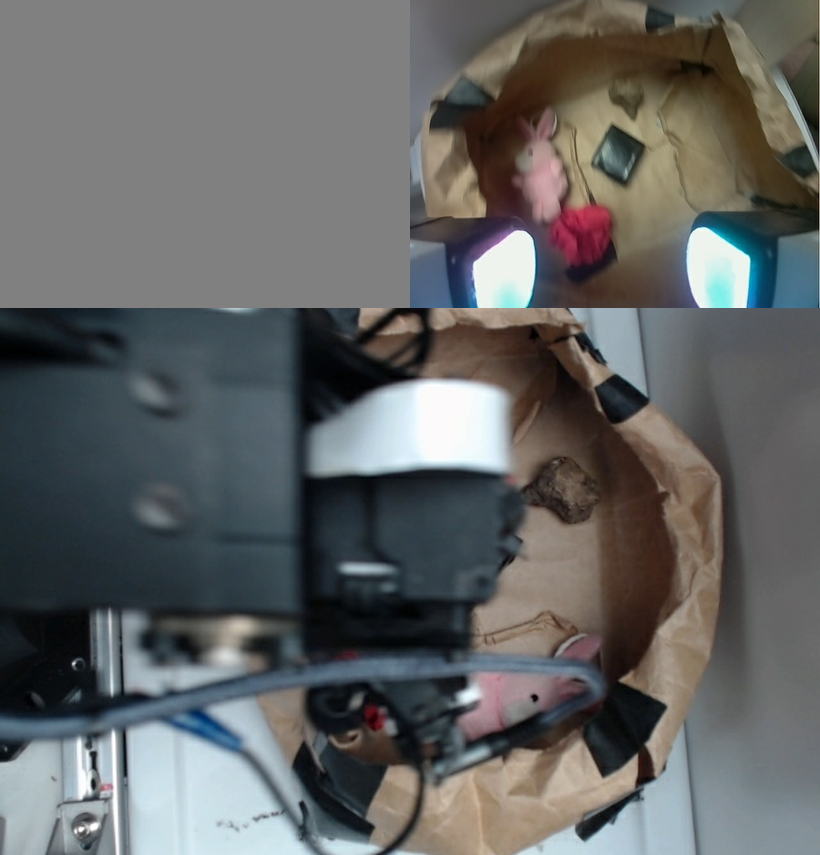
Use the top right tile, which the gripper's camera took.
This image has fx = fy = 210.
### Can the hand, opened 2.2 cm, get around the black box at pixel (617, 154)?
No

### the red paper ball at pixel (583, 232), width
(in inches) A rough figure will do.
2 in

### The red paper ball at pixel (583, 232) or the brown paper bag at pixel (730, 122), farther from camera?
The brown paper bag

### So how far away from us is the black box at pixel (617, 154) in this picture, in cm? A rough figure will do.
21 cm

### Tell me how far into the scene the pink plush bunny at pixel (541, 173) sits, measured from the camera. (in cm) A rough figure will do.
19 cm

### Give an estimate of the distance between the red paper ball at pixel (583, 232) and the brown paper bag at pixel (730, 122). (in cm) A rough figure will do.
19 cm

